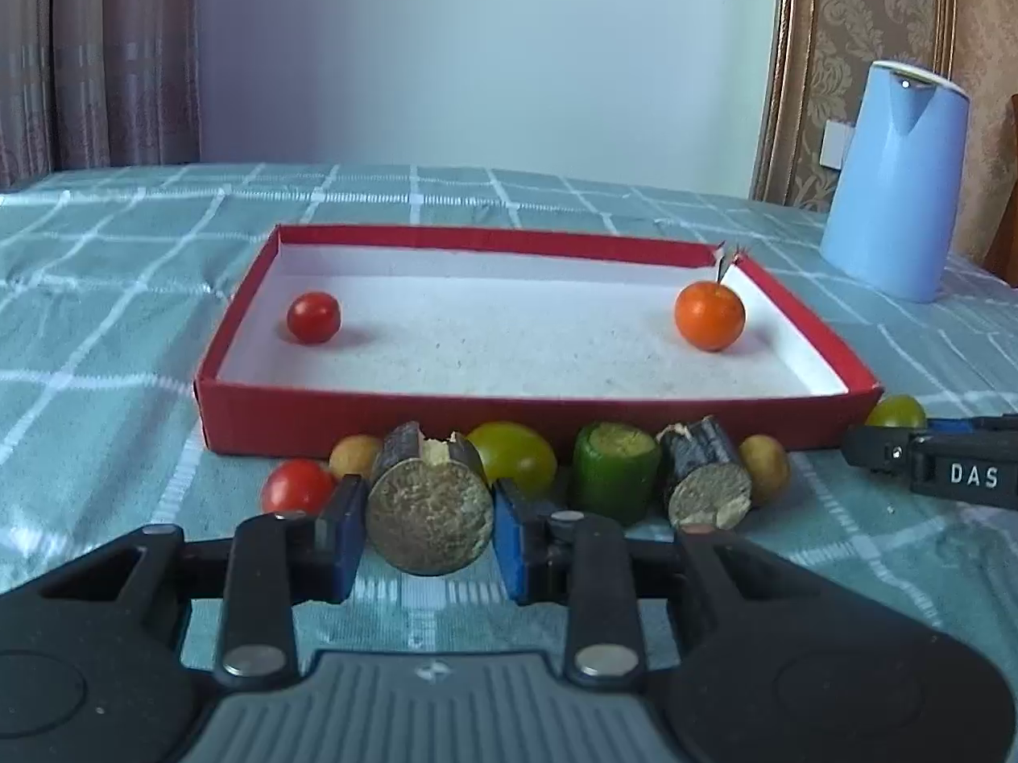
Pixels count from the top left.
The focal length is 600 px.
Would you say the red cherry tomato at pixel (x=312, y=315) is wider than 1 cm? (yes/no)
Yes.
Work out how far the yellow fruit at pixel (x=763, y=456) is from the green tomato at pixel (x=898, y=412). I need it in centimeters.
Around 8.3 cm.
